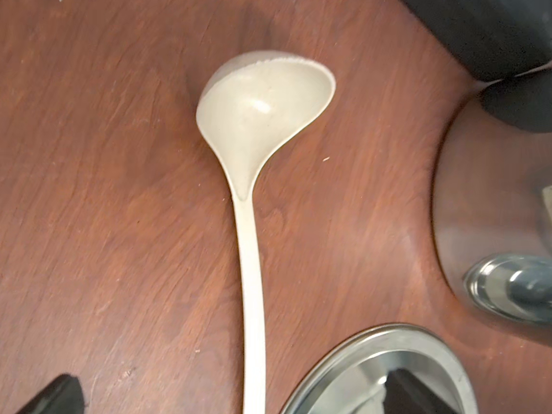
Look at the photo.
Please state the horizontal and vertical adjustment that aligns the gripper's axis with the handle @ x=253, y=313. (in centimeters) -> The gripper should go 1.3 centimeters right and 8.0 centimeters down.
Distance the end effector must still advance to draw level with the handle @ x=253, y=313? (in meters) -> Approx. 0.105 meters.
